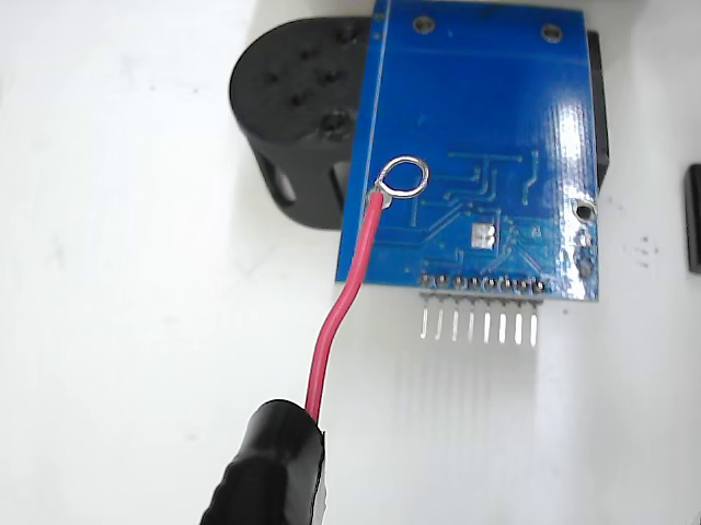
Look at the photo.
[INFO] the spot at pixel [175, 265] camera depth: 35 cm
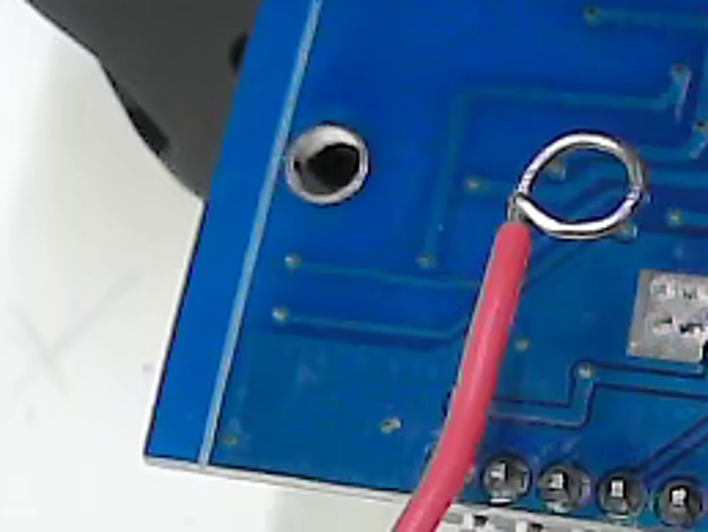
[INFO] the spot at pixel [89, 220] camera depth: 28 cm
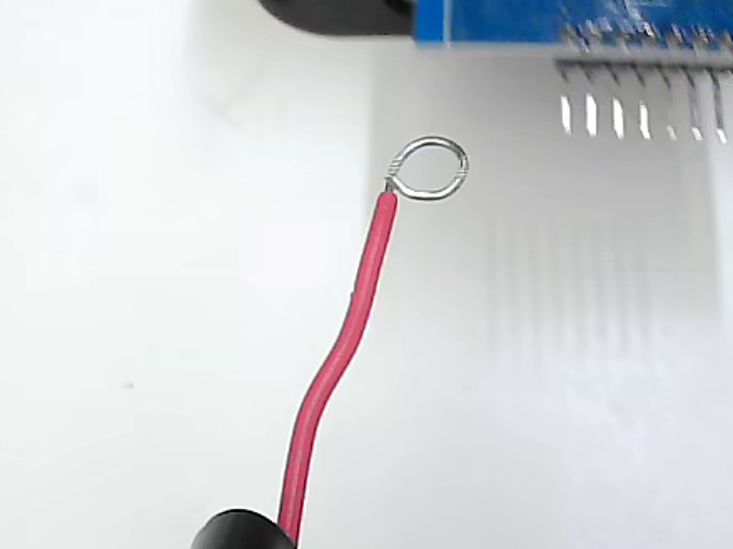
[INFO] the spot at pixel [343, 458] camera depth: 26 cm
